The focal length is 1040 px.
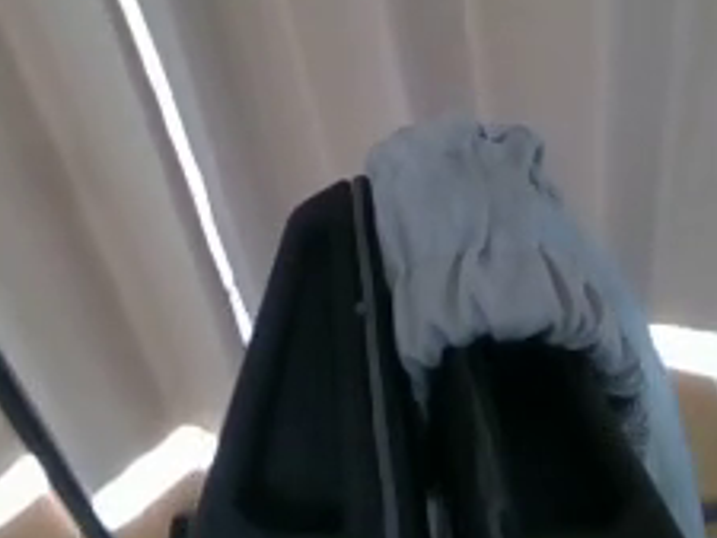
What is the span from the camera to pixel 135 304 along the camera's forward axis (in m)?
1.119

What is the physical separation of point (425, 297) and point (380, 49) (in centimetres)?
80.1

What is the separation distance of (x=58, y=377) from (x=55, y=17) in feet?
1.545

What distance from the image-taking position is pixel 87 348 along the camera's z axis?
114.5 cm

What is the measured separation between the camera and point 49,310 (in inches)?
42.69

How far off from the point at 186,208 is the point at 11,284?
0.205m

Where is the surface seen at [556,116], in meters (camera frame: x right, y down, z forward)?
(0.184, -0.145, 0.989)

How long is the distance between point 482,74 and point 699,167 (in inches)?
10.79

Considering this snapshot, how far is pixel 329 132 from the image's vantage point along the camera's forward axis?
0.966m

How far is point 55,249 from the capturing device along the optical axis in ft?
3.374

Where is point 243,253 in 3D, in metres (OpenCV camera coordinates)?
(-0.121, -0.017, 1.058)

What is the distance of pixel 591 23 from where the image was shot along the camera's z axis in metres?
0.915

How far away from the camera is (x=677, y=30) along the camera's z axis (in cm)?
93.3

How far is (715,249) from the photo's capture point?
1166 mm

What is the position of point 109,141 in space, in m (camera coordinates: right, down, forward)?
(-0.231, -0.117, 0.940)

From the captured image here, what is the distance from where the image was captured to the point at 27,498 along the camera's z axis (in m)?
1.315
